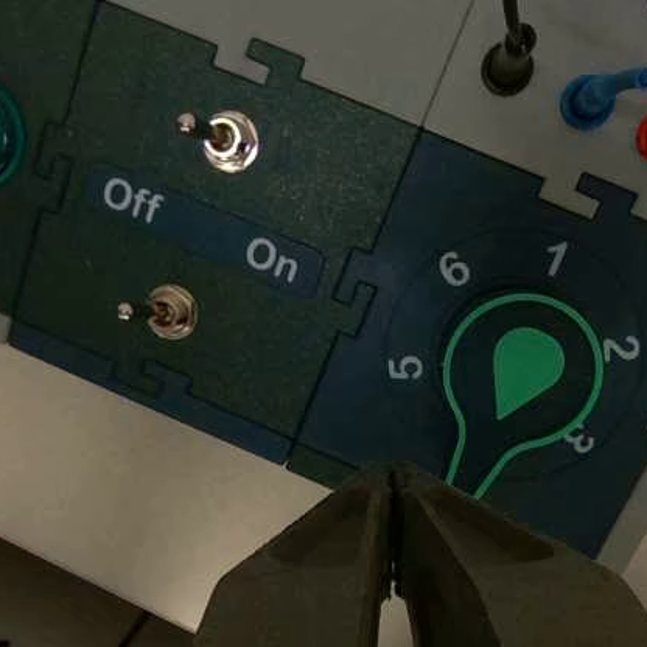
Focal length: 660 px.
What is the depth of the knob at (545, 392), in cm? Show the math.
True span: about 4.0 cm
Edges: (446, 397), (600, 390)
Span in pixels = sqrt((600 - 446)^2 + (397 - 390)^2) = 154 px
Depth = focal length * true span / span in pixels = 660 * 4.0 / 154 = 17.1 cm
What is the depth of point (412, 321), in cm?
19.7
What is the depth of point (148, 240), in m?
0.202
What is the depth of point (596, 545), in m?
0.204
